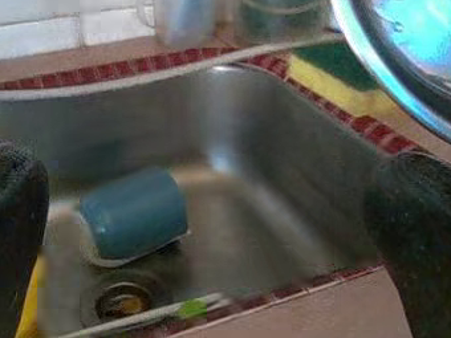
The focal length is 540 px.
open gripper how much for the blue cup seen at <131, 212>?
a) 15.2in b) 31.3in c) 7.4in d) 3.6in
d) 3.6in
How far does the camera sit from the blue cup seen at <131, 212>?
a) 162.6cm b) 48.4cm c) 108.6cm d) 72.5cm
b) 48.4cm
